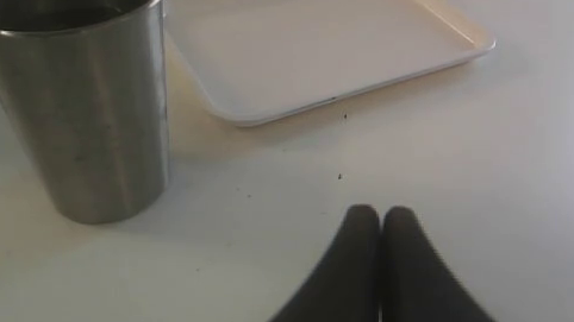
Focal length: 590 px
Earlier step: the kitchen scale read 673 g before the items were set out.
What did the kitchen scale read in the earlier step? The kitchen scale read 673 g.
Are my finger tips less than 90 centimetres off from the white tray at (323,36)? yes
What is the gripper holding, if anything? nothing that can be seen
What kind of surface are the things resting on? a smooth, pale tabletop
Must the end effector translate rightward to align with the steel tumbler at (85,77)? no
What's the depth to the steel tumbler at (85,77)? 24.3 centimetres
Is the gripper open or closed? The gripper looks closed, with its two dark fingertips side by side.
